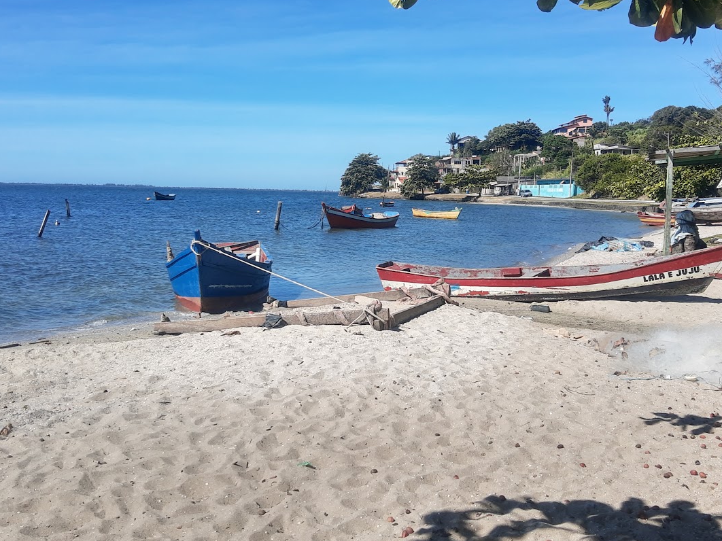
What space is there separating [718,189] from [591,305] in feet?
114

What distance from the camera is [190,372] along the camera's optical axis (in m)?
7.58

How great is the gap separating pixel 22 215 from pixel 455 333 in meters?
59.1

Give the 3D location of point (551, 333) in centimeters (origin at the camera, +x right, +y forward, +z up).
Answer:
(288, 976, -95)

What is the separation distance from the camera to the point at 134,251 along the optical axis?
28.2 m

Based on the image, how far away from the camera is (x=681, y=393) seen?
648 cm

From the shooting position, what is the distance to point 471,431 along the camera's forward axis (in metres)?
5.57

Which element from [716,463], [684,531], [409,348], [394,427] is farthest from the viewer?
[409,348]

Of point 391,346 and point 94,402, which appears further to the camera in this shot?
point 391,346

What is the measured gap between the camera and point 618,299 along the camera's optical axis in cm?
1277

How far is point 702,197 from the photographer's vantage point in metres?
41.6

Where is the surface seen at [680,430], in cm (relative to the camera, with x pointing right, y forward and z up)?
(268, 543, -133)

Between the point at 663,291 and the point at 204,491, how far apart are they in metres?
10.7

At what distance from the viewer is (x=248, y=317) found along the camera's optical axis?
1048cm

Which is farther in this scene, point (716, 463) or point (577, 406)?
point (577, 406)

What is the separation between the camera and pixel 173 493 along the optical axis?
4.36 metres

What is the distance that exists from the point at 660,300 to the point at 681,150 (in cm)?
348

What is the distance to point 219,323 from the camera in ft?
34.1

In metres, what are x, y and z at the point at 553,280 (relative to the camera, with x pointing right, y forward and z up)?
(3.90, 12.98, -0.19)

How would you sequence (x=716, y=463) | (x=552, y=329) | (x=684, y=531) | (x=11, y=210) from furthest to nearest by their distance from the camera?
(x=11, y=210)
(x=552, y=329)
(x=716, y=463)
(x=684, y=531)

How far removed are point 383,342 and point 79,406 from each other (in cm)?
397

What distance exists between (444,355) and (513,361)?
33.6 inches

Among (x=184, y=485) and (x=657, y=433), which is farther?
(x=657, y=433)
